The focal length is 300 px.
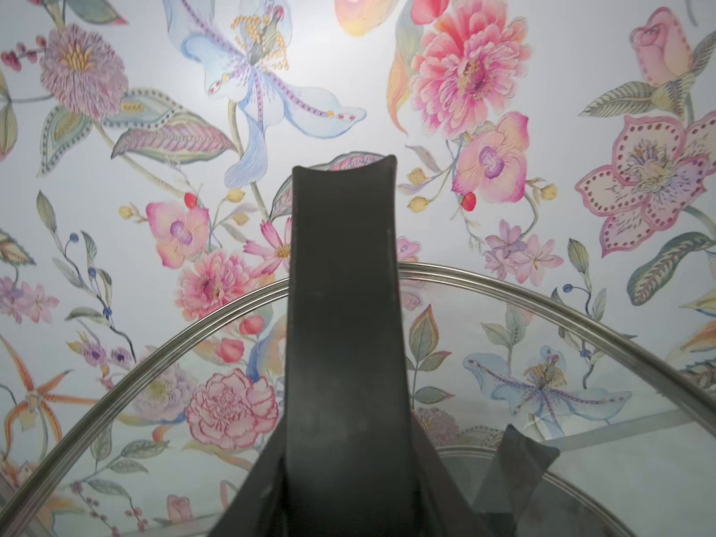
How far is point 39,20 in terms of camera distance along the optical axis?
31.2 cm

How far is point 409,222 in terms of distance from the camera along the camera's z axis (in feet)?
1.262

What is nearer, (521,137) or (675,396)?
(675,396)

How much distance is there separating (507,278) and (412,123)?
22.6 centimetres

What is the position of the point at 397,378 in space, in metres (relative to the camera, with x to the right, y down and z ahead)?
(0.009, 0.025, 0.075)

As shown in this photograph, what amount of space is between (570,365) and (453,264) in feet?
0.761

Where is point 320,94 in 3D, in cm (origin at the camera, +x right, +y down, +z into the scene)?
(-4.4, -18.7, 33.7)

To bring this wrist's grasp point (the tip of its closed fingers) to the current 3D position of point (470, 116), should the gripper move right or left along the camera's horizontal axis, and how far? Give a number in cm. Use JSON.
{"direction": "right", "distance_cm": 13.1}

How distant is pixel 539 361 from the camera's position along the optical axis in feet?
1.472

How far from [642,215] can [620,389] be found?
0.239m

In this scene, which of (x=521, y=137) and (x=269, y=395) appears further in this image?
(x=269, y=395)

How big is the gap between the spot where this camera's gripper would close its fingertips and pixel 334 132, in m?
0.322

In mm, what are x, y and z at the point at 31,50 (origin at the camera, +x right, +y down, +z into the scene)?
(-374, -232, 320)

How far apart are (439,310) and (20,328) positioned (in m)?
0.604

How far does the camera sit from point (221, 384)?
17.97 inches

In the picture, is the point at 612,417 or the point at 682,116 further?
the point at 612,417

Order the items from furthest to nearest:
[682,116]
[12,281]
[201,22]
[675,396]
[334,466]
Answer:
[12,281]
[682,116]
[201,22]
[675,396]
[334,466]

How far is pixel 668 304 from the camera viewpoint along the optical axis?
16.30 inches

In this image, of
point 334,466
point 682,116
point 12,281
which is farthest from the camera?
point 12,281

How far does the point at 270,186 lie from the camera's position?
368 mm

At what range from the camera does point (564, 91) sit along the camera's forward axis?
13.22 inches

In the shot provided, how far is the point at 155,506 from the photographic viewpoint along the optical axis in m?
0.526

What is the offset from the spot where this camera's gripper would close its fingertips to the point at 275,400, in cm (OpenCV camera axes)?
(-12.5, 14.3, 37.0)

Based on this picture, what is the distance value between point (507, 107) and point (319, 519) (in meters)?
0.396

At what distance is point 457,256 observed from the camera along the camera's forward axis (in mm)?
399

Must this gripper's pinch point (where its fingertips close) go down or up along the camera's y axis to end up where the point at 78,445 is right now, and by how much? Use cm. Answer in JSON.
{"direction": "down", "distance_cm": 3.5}
